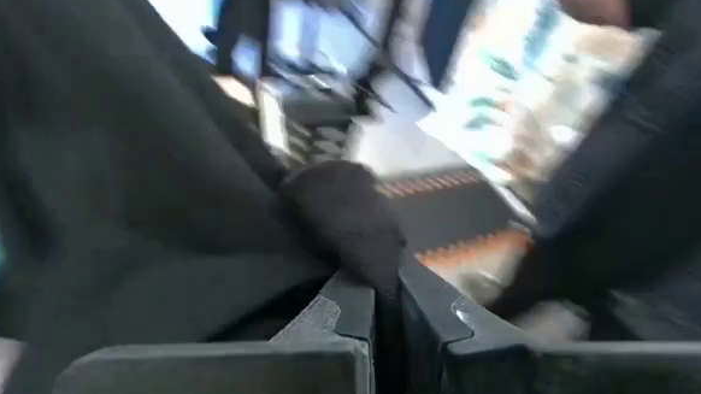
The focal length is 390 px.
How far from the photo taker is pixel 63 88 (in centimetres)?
16.8

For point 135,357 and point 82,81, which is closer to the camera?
point 135,357

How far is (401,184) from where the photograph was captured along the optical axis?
2.297m

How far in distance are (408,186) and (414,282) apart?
2.250 metres

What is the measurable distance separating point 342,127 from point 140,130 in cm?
81.6

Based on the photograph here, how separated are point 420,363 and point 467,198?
2375mm

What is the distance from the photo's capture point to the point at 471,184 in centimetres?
246.9

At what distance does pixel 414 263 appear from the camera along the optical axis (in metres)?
0.093

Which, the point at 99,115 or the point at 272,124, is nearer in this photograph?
the point at 99,115

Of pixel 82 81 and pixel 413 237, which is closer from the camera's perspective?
pixel 82 81

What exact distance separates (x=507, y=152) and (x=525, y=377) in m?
2.853

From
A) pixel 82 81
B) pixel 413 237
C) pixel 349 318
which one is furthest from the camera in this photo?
pixel 413 237

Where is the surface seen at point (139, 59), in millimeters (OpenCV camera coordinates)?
(-93, -60, 169)

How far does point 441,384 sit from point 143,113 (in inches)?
6.52

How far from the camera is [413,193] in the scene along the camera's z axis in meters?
2.263

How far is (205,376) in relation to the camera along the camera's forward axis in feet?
0.117

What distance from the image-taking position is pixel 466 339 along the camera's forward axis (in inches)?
2.31

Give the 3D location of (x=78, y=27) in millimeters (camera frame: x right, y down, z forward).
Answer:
(-116, -72, 163)

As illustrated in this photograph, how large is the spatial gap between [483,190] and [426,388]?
2505mm

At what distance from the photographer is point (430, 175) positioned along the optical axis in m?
2.448

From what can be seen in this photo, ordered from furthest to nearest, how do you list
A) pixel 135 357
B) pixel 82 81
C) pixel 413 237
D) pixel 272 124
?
pixel 413 237 → pixel 272 124 → pixel 82 81 → pixel 135 357

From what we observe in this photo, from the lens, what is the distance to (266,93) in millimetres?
807

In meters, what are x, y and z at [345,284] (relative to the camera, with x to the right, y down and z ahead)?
(-0.001, 0.018, 0.080)
